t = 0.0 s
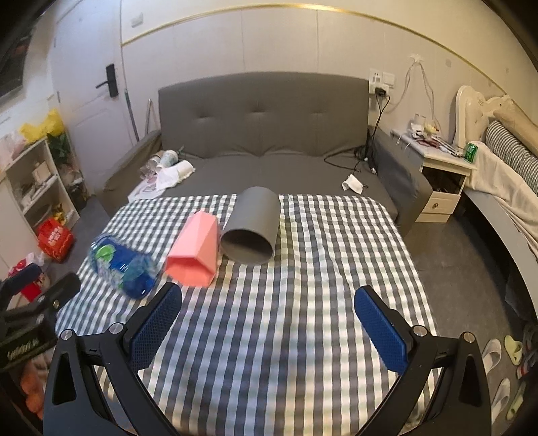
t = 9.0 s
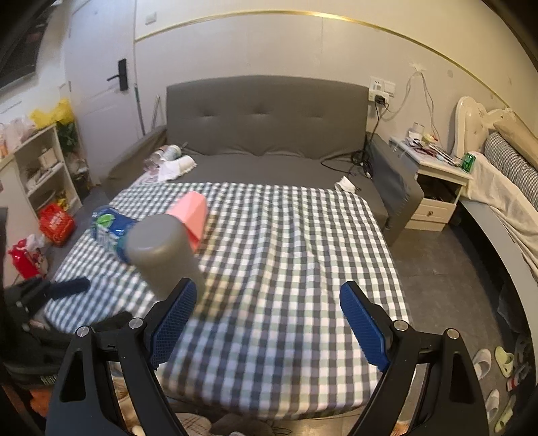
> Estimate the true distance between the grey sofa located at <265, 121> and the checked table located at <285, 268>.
About 947 mm.
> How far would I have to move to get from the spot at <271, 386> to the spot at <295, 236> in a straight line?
I'd say 215 mm.
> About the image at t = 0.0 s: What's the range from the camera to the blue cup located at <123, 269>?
201 mm or so.
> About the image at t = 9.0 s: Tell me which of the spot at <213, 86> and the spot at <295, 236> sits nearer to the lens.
The spot at <295, 236> is nearer.
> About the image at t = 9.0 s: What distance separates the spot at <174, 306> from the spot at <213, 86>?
About 1182 mm, straight-line.
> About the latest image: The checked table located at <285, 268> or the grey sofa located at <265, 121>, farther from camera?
I'd go with the grey sofa.
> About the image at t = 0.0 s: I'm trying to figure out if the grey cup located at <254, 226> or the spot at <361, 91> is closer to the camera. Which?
The grey cup located at <254, 226> is nearer the lens.
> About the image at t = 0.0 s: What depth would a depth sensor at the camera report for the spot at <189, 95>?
The camera is 892 mm from the spot at <189, 95>.
